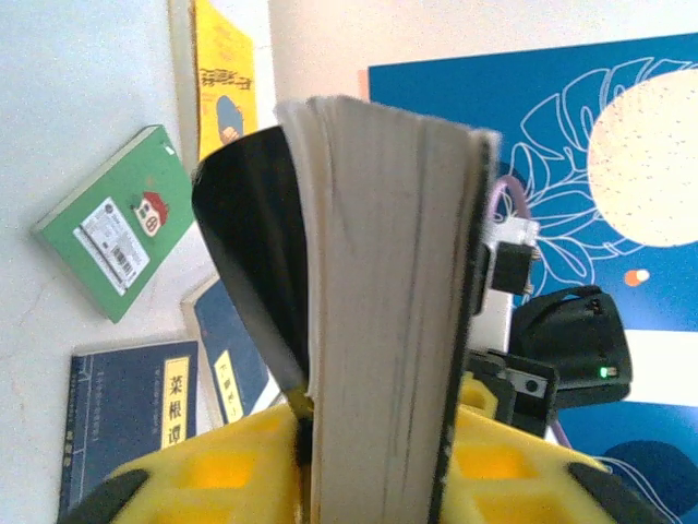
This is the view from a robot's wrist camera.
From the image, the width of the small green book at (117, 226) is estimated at 9cm.
